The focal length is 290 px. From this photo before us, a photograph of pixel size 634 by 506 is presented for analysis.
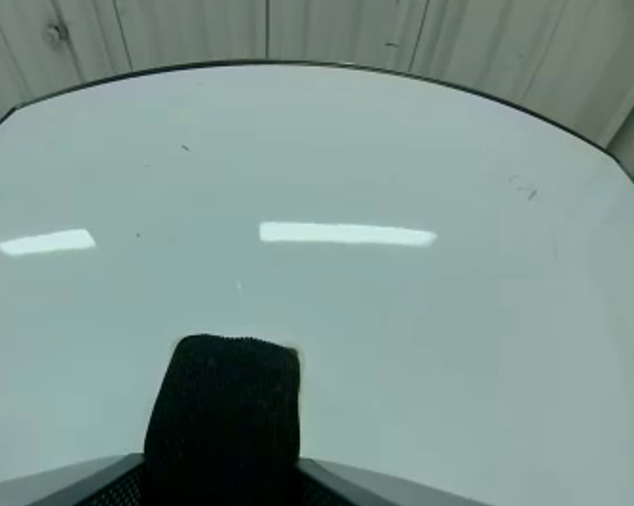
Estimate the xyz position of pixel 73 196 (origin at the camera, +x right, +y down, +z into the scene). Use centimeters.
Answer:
(-18.7, -5.9, 18.1)

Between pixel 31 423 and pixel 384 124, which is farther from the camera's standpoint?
pixel 384 124

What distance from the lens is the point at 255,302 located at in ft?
0.470

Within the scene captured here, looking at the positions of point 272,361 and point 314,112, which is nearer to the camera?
point 272,361

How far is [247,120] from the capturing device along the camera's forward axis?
0.882 ft

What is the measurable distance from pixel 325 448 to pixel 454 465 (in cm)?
6.2

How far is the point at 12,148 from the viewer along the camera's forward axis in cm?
23.5

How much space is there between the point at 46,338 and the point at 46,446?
62 mm

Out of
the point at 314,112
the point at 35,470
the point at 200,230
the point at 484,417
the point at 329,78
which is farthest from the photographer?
the point at 329,78

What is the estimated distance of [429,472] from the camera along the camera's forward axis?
0.105 metres

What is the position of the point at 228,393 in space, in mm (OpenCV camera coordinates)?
(-29, 49, 89)

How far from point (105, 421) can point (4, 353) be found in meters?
0.086

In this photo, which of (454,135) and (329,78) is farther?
(329,78)

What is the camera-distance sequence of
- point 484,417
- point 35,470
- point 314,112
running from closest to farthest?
point 35,470 → point 484,417 → point 314,112

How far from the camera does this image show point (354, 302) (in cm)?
15.3

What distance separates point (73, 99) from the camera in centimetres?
32.2

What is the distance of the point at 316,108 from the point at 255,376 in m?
0.278

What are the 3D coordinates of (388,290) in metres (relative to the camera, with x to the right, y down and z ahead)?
(0.039, 0.020, 0.162)

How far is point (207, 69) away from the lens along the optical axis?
0.371 metres

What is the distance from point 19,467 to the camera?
0.060 m

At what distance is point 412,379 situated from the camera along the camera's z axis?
13.1 cm

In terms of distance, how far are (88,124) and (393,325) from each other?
36.9cm

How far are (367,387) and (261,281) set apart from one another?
76 mm
